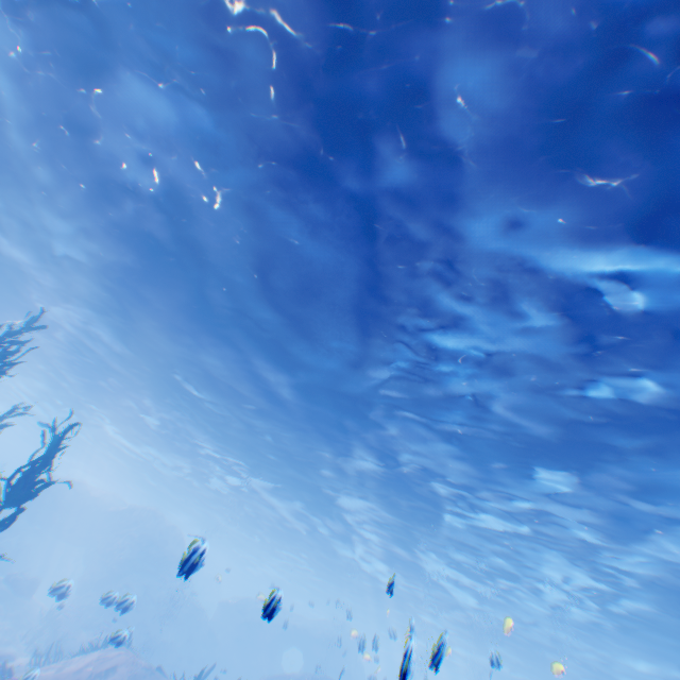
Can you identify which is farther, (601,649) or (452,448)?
(601,649)

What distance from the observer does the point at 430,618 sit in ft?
103

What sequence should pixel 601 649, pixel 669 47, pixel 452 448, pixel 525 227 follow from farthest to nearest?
pixel 601 649, pixel 452 448, pixel 525 227, pixel 669 47

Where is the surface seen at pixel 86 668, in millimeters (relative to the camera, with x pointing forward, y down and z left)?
(11477, 11100, 8554)

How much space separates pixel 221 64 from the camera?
671 cm

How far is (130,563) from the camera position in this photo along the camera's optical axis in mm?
27891

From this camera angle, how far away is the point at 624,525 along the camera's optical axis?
37.9 feet

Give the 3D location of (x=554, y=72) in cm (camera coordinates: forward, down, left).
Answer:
(506, -398, -319)

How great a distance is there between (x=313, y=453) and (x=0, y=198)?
53.6 feet

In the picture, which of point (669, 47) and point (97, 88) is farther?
point (97, 88)

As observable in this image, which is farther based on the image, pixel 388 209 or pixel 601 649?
pixel 601 649

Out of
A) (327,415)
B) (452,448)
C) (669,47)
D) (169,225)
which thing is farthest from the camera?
(327,415)

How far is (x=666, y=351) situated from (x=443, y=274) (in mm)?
4852

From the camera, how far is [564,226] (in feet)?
20.8

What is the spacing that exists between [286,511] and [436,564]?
11.2 m

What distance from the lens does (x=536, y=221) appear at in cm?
646

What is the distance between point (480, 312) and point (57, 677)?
17.4 meters

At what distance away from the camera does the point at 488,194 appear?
6465mm

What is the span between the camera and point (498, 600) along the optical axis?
2125 cm

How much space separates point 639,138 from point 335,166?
5114 mm

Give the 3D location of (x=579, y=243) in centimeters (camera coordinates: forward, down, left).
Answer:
(643, -182, -453)

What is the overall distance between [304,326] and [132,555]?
2965 cm

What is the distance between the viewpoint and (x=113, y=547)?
92.6 feet
